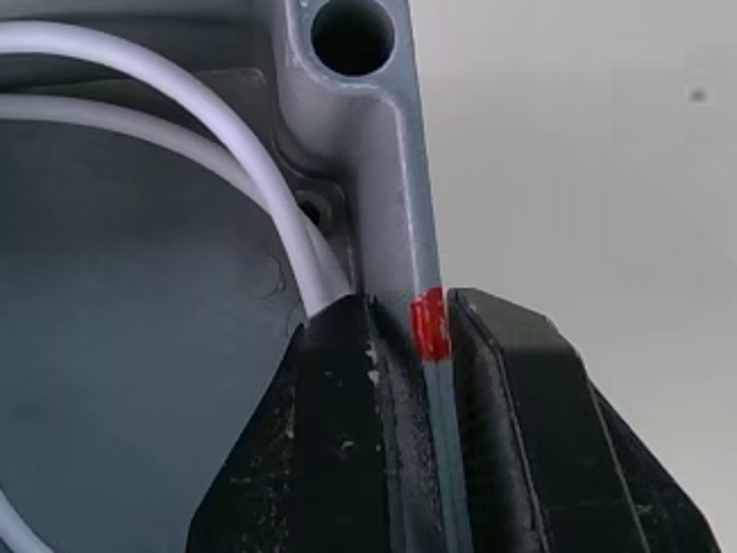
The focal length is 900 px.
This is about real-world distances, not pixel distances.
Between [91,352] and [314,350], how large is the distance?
4.3cm

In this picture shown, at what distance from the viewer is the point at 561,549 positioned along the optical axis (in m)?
0.06

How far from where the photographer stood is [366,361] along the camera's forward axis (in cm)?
7.9

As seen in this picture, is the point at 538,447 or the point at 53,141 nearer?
the point at 538,447

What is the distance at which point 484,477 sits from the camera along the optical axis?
0.249ft

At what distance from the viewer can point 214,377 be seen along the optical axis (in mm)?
111

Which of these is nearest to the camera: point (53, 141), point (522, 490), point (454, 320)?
point (522, 490)

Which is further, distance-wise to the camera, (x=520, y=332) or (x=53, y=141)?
(x=53, y=141)

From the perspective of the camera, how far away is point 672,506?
67mm

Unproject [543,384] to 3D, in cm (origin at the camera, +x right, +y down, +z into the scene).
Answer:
(1.5, 0.9, 7.5)

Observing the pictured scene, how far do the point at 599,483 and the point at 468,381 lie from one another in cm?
1.9

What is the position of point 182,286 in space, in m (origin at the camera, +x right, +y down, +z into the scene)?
(-0.023, 0.001, 0.112)

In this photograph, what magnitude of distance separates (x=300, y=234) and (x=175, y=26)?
26mm

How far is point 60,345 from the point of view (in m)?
0.11

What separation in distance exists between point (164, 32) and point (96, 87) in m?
0.02

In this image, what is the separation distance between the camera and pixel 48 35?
0.09 m

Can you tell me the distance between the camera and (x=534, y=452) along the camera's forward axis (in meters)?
0.07

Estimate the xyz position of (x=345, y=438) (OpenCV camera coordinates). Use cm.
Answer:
(-0.2, 1.3, 7.0)

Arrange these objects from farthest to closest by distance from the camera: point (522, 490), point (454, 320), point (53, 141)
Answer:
point (53, 141) → point (454, 320) → point (522, 490)

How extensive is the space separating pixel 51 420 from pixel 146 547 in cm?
2.0

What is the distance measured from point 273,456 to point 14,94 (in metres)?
0.06

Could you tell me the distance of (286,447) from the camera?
0.07 meters

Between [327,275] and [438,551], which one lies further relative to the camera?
[327,275]
